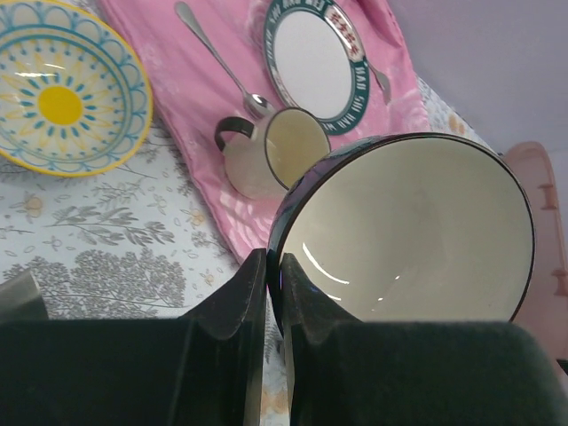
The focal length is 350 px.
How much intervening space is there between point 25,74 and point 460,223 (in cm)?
31.3

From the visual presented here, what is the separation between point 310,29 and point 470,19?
29.1 centimetres

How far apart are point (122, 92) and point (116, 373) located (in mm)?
299

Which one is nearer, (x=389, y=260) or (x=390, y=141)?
(x=390, y=141)

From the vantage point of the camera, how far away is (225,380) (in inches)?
2.12

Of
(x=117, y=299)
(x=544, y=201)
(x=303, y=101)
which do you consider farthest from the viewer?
(x=544, y=201)

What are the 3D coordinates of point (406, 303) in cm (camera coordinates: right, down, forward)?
(6.4, 4.4, 17.3)

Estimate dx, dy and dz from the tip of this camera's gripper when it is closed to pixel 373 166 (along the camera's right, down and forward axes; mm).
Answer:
(43, -40, 2)

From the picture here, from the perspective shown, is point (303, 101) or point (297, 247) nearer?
point (297, 247)

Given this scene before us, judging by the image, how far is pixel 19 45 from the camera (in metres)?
0.249

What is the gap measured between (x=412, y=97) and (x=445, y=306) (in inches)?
20.99

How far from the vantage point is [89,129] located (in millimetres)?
284

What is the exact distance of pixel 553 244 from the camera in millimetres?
669

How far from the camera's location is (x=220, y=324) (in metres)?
0.073

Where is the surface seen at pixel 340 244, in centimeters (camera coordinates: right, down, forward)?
(3.1, 1.4, 17.0)

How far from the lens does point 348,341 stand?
3.6 centimetres

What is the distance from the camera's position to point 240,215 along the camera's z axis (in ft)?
1.268

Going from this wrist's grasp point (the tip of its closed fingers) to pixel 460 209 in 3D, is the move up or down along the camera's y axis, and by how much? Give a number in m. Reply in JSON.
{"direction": "up", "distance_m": 0.021}

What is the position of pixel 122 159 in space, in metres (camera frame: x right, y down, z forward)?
(-0.117, -0.043, 0.262)

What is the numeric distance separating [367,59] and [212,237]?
0.395m

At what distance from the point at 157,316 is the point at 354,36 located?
467 millimetres

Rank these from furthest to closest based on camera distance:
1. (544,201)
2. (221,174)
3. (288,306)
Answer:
(544,201), (221,174), (288,306)

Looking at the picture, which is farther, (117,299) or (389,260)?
(117,299)

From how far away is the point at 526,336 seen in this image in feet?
0.108

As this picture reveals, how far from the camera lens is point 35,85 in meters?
0.265

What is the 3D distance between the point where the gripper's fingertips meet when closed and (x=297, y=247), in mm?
16

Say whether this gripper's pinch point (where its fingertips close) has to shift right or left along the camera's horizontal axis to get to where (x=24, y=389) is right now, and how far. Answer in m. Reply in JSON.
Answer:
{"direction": "left", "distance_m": 0.020}
